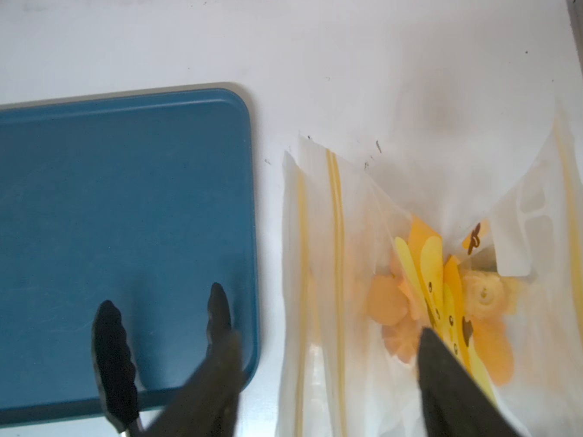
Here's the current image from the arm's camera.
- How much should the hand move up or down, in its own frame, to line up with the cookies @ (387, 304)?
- down: 12.1cm
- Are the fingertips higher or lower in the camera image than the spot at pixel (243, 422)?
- higher
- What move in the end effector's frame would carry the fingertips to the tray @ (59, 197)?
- left: 26.7cm, down: 5.5cm, forward: 19.0cm
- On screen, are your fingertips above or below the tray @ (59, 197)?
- below
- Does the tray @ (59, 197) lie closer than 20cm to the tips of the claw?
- no
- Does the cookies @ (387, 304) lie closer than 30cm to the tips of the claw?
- yes
